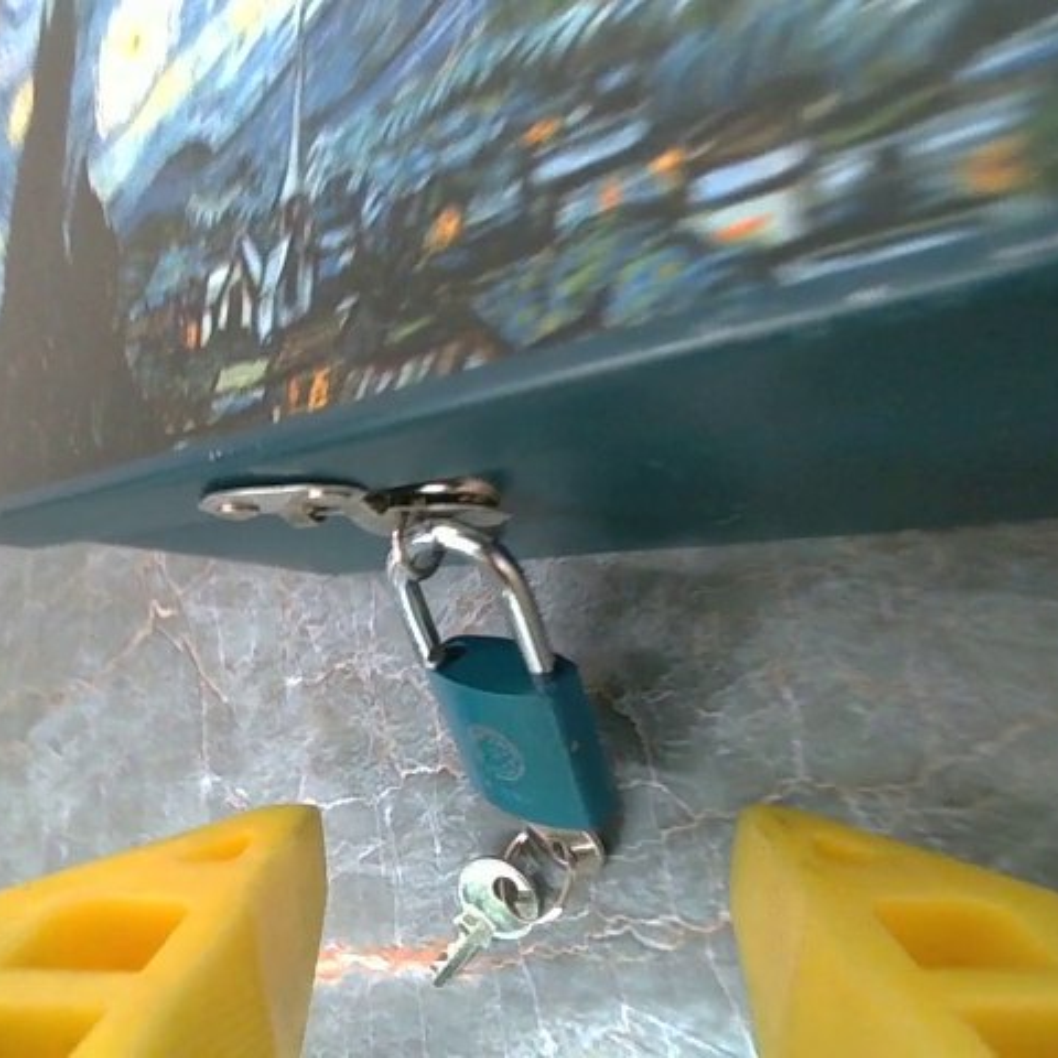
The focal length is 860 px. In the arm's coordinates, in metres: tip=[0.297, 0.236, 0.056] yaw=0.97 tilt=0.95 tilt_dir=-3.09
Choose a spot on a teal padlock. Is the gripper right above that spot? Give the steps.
Teal padlock: at (519, 739)
Spot straight below the gripper: (713, 820)
Offset right in the picture ~ -0.015 m
Offset up in the picture ~ 0.011 m
Picture right, in the arm's axes = (cos(yaw), sin(yaw)) = (cos(0.97), sin(0.97)) = (0.565, 0.825)
Picture up, in the arm's axes = (-sin(yaw), cos(yaw)) = (-0.825, 0.565)
Move = offset right * picture right + offset up * picture up = -0.015 * (0.565, 0.825) + 0.011 * (-0.825, 0.565) = (-0.018, -0.006) m
New position = tip + move = (0.297, 0.236) + (-0.018, -0.006) = (0.279, 0.230) m
Length of the move = sqrt((-0.018)**2 + (-0.006)**2) = 0.019 m
Lined up (within 0.02 m)? 0.019 < 0.02, so yes
